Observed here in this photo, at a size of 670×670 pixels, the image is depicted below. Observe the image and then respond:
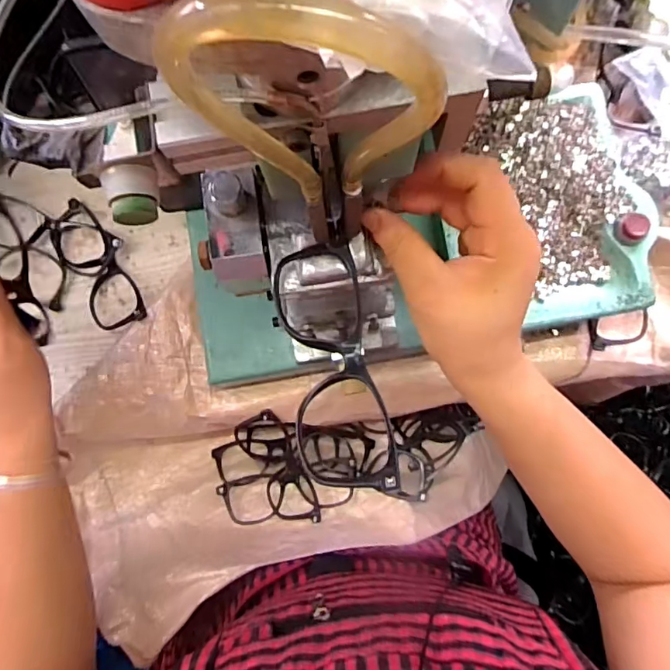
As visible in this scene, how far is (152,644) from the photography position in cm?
43.5

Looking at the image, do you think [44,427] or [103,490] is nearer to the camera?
[44,427]

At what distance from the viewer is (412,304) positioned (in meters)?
0.28

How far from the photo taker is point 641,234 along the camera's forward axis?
0.39m

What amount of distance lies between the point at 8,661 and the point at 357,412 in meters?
0.32

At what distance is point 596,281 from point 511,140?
5.12 inches

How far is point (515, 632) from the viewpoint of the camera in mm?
311

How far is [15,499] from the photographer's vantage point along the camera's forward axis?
364 mm

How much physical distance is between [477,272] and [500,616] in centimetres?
21.9

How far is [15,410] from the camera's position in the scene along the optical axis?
0.35 metres

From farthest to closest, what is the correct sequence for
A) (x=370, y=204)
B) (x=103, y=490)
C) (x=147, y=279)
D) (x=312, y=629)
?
1. (x=103, y=490)
2. (x=147, y=279)
3. (x=312, y=629)
4. (x=370, y=204)

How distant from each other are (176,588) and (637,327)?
1.497 feet

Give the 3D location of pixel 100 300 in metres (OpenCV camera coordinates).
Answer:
(-0.223, -0.033, 0.493)

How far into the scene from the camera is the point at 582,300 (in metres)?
0.41

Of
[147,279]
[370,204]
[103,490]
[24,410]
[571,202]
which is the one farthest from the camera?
[103,490]

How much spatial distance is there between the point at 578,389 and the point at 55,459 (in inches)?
26.43

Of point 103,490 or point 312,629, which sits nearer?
point 312,629

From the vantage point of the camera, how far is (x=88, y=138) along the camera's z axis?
21.9 centimetres

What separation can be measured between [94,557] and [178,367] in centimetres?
21.3

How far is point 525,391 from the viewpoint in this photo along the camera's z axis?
299mm

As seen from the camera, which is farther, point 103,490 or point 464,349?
point 103,490

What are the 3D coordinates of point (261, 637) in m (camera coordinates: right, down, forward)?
(-0.045, 0.187, 0.320)

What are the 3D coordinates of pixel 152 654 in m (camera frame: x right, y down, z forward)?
(-0.152, 0.265, 0.431)
